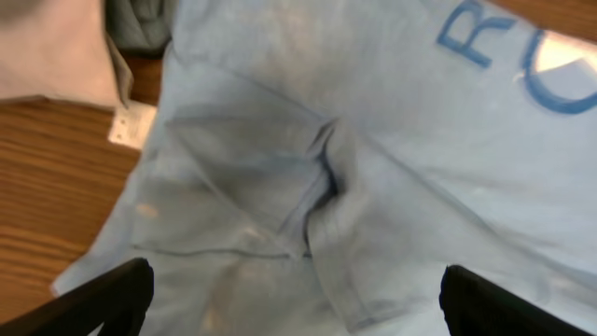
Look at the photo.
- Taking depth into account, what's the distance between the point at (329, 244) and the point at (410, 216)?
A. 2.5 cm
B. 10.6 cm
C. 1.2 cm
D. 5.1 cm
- D
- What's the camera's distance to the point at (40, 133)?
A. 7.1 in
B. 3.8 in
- A
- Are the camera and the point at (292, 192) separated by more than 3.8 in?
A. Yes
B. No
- A
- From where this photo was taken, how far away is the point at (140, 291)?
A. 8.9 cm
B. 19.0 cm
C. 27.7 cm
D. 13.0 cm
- A
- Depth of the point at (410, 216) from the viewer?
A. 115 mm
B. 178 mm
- B
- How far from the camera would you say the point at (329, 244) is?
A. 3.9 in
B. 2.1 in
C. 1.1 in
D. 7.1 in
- D
